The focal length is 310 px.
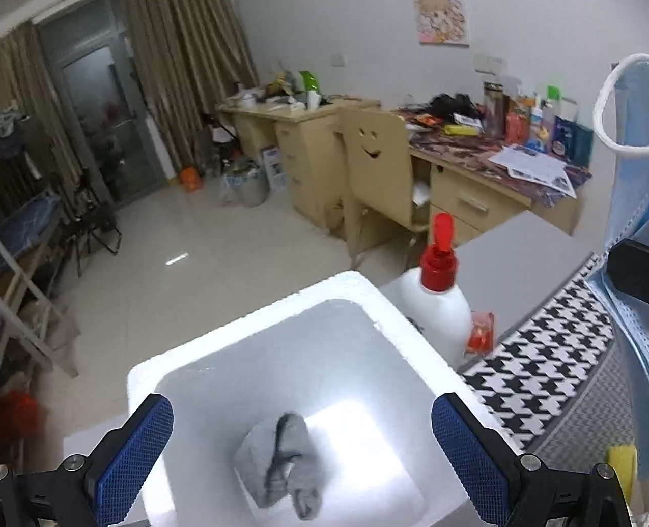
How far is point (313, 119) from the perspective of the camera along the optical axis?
1549 mm

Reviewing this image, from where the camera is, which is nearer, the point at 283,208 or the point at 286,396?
the point at 286,396

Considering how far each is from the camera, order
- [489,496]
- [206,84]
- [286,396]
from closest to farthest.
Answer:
[489,496]
[286,396]
[206,84]

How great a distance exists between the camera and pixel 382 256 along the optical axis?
1667 millimetres

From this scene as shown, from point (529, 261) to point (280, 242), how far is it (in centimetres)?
162.2

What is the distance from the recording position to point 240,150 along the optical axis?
272.1 cm

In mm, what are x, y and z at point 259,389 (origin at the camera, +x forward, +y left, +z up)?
(213, 47, -92)

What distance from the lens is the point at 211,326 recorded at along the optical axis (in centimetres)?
144.6

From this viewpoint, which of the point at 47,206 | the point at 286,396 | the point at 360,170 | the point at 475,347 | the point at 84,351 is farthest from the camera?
the point at 47,206

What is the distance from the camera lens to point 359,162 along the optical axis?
3.881 feet

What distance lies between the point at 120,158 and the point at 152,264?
1.851m

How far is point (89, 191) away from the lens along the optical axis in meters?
2.470

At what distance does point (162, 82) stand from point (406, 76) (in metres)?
2.538

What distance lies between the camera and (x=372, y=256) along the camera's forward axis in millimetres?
1672

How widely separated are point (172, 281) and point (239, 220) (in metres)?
0.707

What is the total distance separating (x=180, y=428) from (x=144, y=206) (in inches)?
133.59

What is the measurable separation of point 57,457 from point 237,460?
1.511 m

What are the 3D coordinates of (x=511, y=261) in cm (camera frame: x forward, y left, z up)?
(44.9, -30.5, 1.3)

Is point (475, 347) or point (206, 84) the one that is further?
point (206, 84)

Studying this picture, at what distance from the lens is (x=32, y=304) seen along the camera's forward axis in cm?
140.4

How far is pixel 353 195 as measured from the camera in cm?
142.4

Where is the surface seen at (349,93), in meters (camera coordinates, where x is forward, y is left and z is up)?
(1.926, -0.187, 1.174)

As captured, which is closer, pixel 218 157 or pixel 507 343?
pixel 507 343
